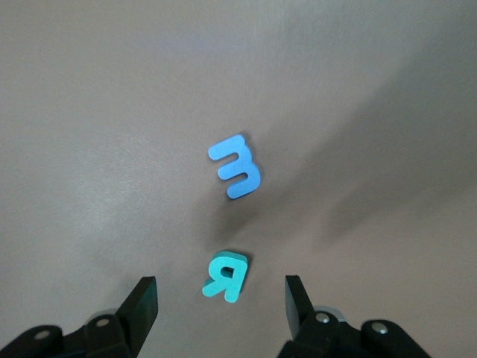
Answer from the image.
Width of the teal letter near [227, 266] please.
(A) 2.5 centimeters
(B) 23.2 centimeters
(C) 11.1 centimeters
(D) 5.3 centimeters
(A) 2.5 centimeters
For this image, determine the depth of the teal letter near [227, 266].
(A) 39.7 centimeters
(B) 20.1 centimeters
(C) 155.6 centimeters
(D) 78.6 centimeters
(B) 20.1 centimeters
